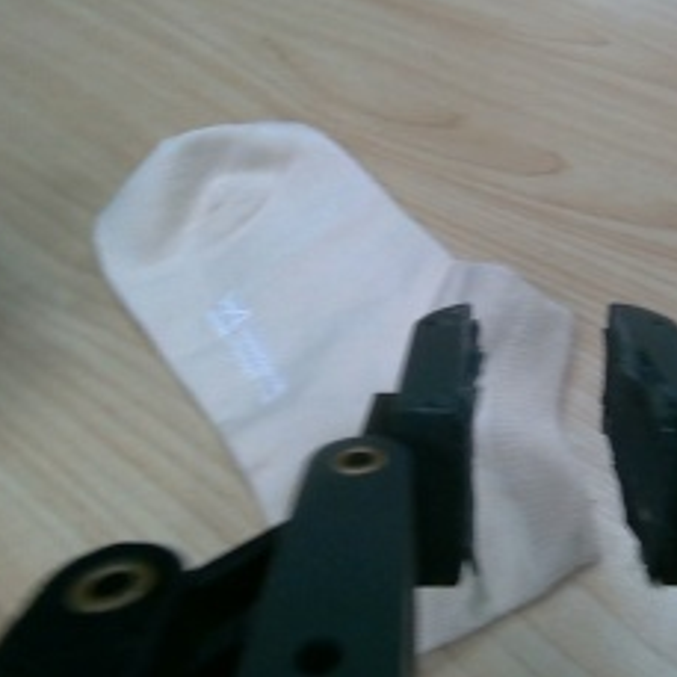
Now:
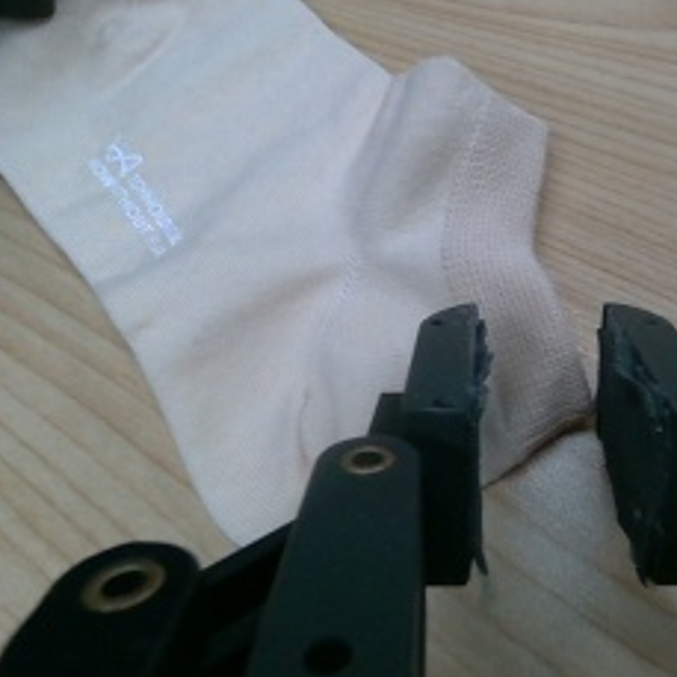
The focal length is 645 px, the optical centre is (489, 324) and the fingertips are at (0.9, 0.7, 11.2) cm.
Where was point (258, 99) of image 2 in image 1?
[343, 268]
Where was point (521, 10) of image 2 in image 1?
[552, 200]
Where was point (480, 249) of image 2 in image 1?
[518, 421]
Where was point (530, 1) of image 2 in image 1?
[560, 192]
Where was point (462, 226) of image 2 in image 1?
[505, 400]
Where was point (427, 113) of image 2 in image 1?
[485, 309]
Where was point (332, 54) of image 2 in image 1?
[402, 232]
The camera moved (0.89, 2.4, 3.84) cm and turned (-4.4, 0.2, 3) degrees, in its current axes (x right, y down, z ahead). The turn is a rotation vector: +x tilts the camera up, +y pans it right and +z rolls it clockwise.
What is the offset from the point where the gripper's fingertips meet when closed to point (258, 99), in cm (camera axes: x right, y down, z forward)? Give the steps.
Match in image 1: (343, 268)
Lens distortion: small
Corrected for the turn = (343, 268) rotated by (4.4, -0.2, -3) degrees = (335, 226)
Disparity in y = 226 − 99 = 127 px
Pixels from centre = 226 − 324 = -98 px
Depth = (focal length × move down − pixels from centre × move ahead) ÷ disparity = (645 × 2.4 − (-98) × 3.84) ÷ 127 = (1548 − (-376.32)) ÷ 127 = 1924.32 ÷ 127 = 15.2 cm
Right of the camera = (x − centre x) × depth ÷ focal length = (258 − 489) × 15.2 ÷ 645 = -5.4 cm
Down from the camera = (y − centre y) × depth ÷ focal length = (99 − 324) × 15.2 ÷ 645 = -5.3 cm
Offset = (right, down, depth) − fingertips = (-5.4, -5.3, 15.2) − (0.9, 0.7, 11.2) = (-6.3, -6.0, 4.0) cm
Would the fingertips close on that exact spot? no
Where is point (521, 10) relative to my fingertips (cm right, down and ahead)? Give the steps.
Match in image 1: (552, 200)
Lens distortion: small
Corrected for the turn = (552, 200) rotated by (4.4, -0.2, -3) degrees = (543, 145)
Disparity in y = 145 − 10 = 135 px
Pixels from centre = 145 − 324 = -179 px
Depth = (focal length × move down − pixels from centre × move ahead) ÷ disparity = (645 × 2.4 − (-179) × 3.84) ÷ 135 = (1548 − (-687.36)) ÷ 135 = 2235.36 ÷ 135 = 16.6 cm
Right of the camera = (x − centre x) × depth ÷ focal length = (521 − 489) × 16.6 ÷ 645 = 0.8 cm
Down from the camera = (y − centre y) × depth ÷ focal length = (10 − 324) × 16.6 ÷ 645 = -8.1 cm
Offset = (right, down, depth) − fingertips = (0.8, -8.1, 16.6) − (0.9, 0.7, 11.2) = (-0.1, -8.8, 5.4) cm
Would the fingertips close on that exact spot? no
